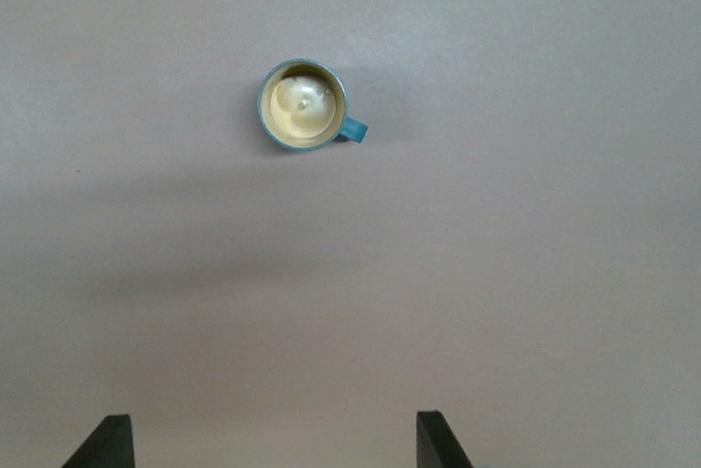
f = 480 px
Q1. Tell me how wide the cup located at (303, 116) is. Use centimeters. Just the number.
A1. 9.2

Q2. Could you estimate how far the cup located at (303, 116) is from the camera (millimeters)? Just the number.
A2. 532

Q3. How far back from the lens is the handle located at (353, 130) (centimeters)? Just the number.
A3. 50.6

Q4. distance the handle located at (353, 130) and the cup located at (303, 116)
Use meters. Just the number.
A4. 0.062

